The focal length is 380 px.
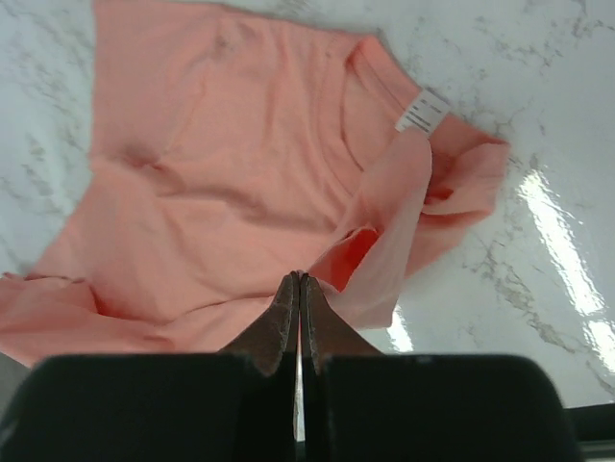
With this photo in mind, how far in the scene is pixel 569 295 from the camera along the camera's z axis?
253 millimetres

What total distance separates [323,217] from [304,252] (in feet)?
0.128

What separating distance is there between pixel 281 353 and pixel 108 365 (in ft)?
0.146

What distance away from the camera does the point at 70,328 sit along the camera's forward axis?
422mm

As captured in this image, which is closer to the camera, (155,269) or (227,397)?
(227,397)

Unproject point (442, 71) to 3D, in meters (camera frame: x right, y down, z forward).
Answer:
(0.098, -0.114, 0.266)

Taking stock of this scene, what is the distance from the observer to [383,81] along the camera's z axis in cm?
28.4

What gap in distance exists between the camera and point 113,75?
41.7cm

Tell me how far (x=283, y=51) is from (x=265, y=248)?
17.6 centimetres

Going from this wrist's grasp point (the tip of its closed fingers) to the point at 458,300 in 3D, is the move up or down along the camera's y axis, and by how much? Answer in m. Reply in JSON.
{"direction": "down", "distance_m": 0.032}

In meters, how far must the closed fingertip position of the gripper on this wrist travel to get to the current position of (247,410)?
0.109

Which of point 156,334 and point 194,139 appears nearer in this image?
point 194,139

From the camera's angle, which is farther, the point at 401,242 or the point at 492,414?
the point at 401,242

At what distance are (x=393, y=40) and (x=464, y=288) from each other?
193 millimetres

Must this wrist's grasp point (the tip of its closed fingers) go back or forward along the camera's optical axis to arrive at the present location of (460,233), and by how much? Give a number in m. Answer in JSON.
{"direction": "forward", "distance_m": 0.119}

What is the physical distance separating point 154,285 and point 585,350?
0.418m

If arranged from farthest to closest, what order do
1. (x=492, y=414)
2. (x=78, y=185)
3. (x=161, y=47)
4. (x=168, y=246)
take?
(x=78, y=185), (x=168, y=246), (x=161, y=47), (x=492, y=414)

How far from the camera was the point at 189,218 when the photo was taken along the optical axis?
40.0 centimetres

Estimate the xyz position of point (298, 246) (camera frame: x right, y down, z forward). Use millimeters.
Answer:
(-7, 14, 344)

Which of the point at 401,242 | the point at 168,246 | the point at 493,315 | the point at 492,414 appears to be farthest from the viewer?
the point at 168,246

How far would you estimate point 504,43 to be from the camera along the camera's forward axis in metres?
0.246

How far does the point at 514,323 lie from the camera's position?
27.3 centimetres

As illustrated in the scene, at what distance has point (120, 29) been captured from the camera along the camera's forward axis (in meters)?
0.401

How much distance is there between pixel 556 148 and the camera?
24.3 centimetres

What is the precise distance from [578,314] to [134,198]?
438mm

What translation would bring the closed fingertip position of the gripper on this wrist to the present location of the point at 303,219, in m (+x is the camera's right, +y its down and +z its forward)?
(0.000, -0.031, 0.188)

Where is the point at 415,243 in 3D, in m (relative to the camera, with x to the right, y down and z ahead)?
(0.080, 0.009, 0.272)
